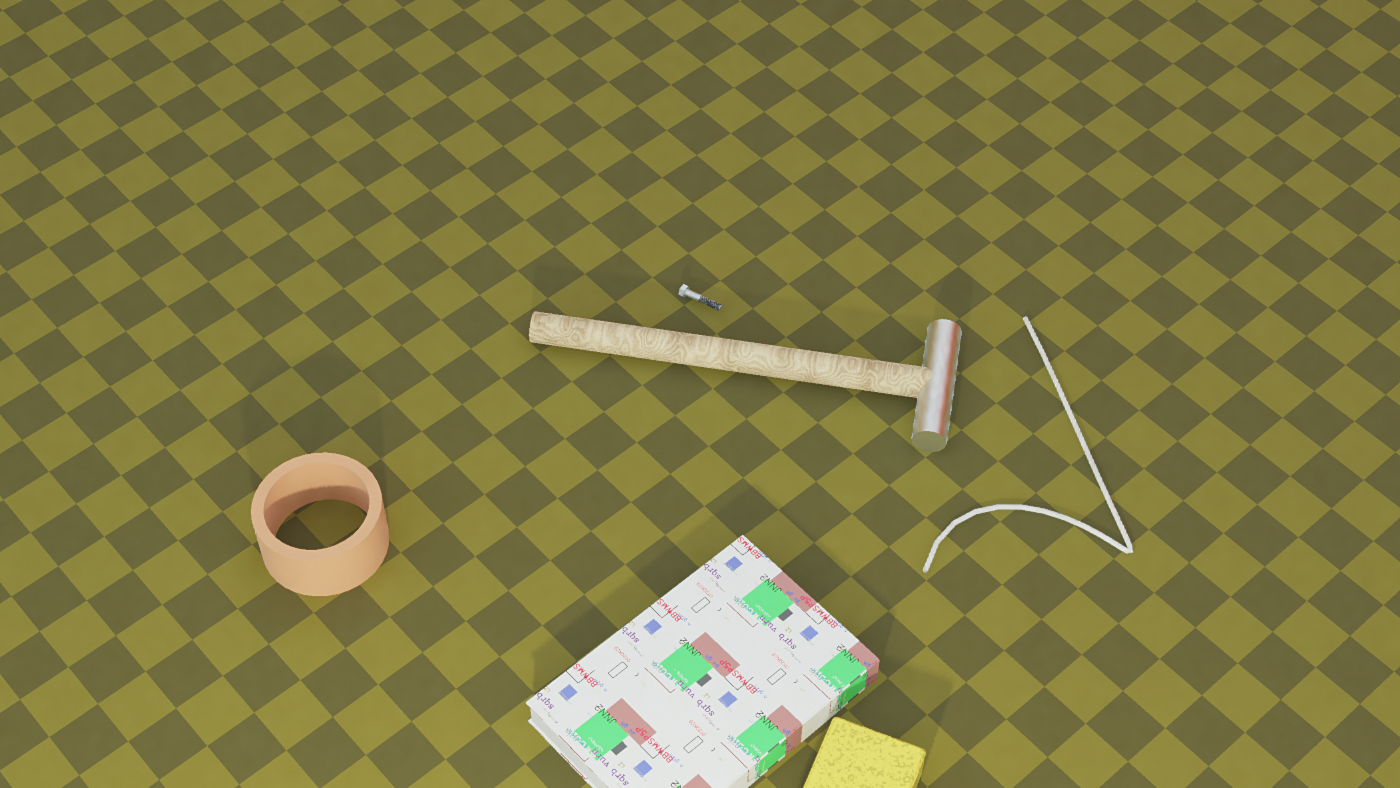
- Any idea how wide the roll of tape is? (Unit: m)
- 0.09 metres
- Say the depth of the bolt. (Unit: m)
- 1.69 metres
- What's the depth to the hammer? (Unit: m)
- 1.63 metres
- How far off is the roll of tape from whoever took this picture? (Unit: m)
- 1.56 metres
